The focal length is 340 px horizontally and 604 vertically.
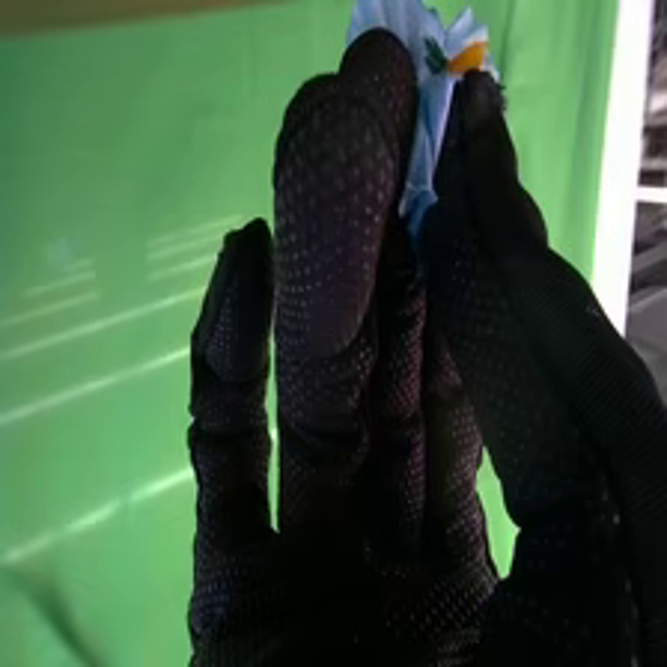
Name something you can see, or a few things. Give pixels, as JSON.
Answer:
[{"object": "light blue flower", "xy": [430, 132]}]

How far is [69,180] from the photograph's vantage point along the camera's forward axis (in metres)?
0.32

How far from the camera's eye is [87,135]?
1.047 ft

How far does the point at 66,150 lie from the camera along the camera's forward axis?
315mm

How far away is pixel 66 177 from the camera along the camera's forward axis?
1.047ft
